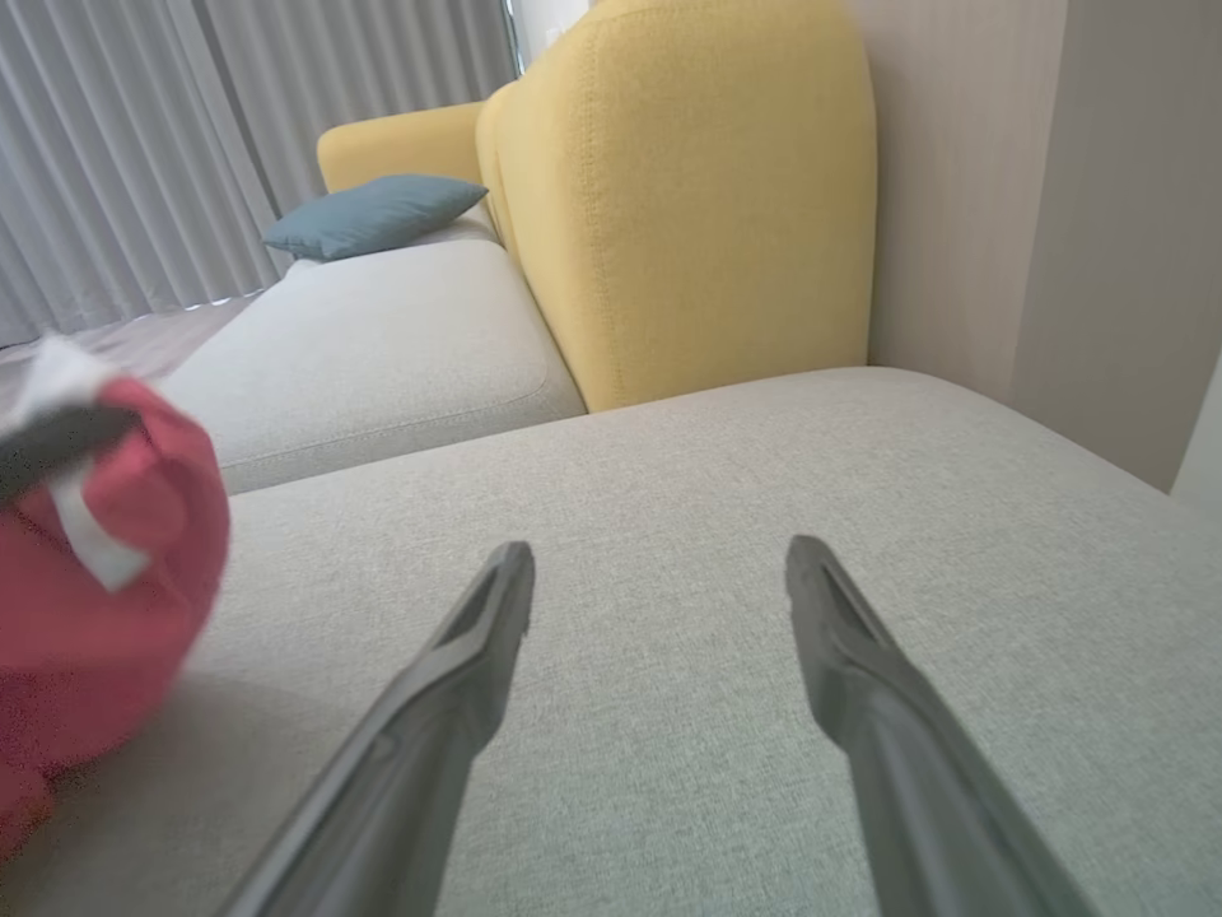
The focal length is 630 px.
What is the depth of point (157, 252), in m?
3.164
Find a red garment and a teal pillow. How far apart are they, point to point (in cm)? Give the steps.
Red garment: at (14, 641), depth ≈ 17.9 cm
Teal pillow: at (371, 218), depth ≈ 156.0 cm
Offset in the image plane ≈ 92.8 cm
Depth offset = 156.0 - 17.9 = 138.1 cm
Total distance = sqrt(offset in the image plane^2 + depth offset^2) = sqrt(92.8^2 + 138.1^2) = 166.4 cm
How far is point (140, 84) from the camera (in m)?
2.822
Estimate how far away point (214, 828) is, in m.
0.228
